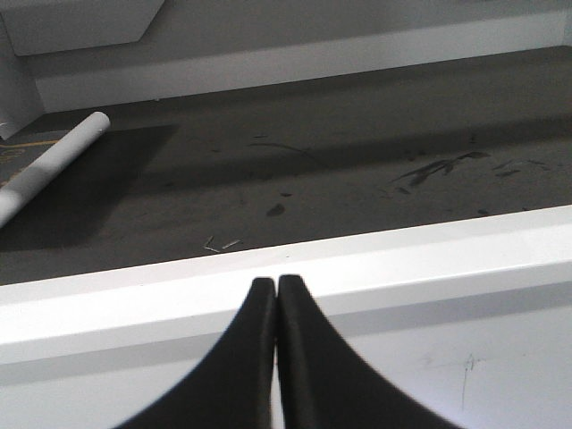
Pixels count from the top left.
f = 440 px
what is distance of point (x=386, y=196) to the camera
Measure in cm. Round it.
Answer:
45 centimeters.
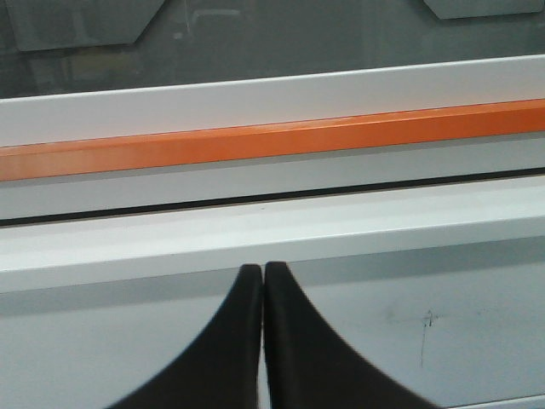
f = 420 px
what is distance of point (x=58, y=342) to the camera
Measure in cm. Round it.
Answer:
34 centimeters.
